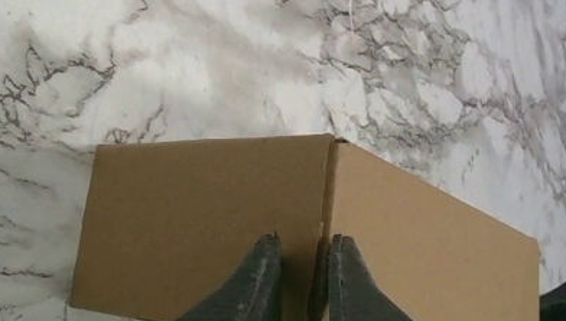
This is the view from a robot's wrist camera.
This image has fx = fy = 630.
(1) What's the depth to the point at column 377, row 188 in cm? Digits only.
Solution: 16.6
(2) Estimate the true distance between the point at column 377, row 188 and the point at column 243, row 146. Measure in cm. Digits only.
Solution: 3.8
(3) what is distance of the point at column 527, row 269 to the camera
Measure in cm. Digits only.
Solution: 26.9
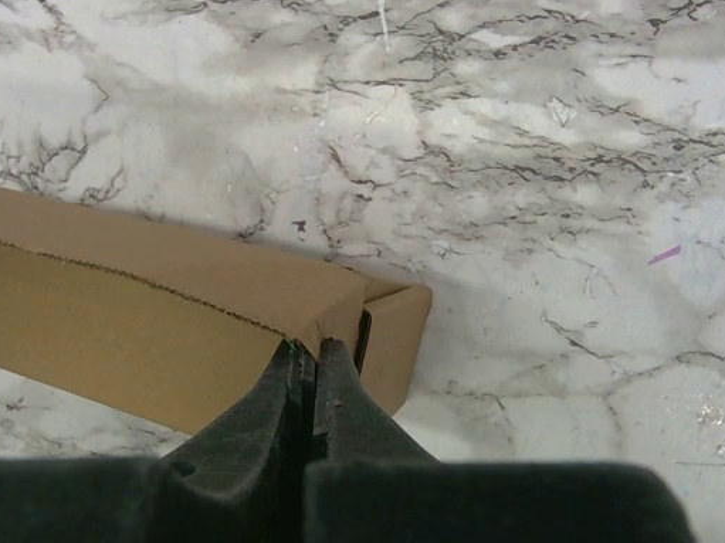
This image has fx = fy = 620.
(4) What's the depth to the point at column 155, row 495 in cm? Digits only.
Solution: 3.4
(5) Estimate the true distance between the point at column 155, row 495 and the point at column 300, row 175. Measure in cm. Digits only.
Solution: 24.0
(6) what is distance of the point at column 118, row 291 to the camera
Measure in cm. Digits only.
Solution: 18.7
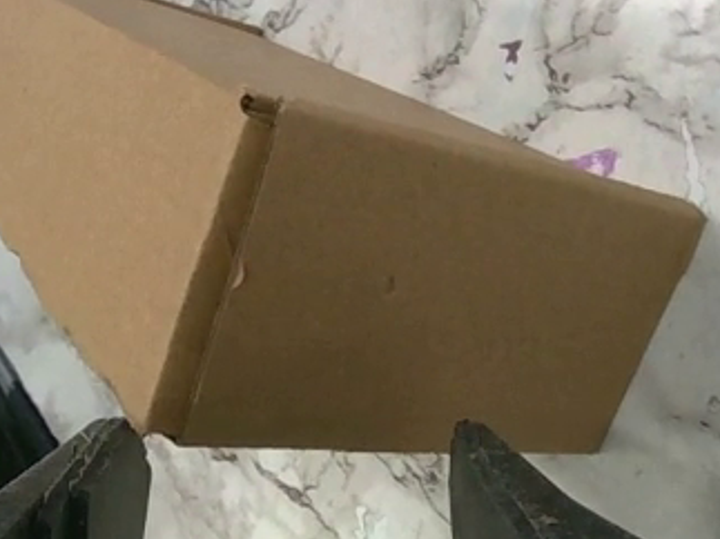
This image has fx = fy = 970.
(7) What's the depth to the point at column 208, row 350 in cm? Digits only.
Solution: 13.3
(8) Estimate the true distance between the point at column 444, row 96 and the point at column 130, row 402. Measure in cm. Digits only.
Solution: 12.9
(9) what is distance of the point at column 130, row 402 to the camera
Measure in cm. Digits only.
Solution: 13.8
